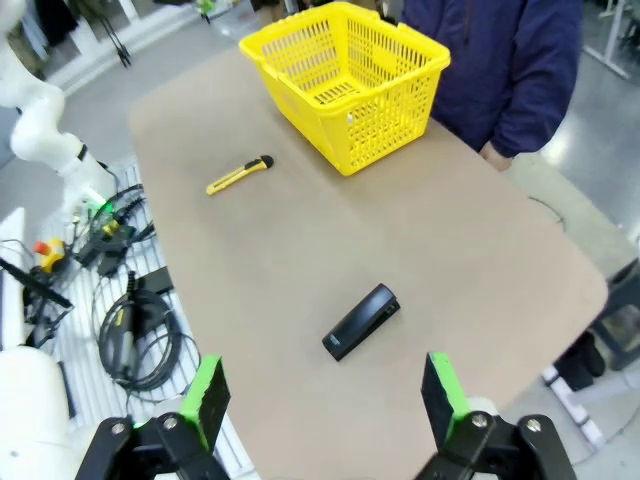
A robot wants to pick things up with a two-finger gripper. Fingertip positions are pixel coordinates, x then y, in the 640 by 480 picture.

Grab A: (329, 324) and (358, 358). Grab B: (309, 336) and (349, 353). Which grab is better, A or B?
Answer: A

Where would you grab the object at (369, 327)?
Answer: [[350, 303], [370, 346]]

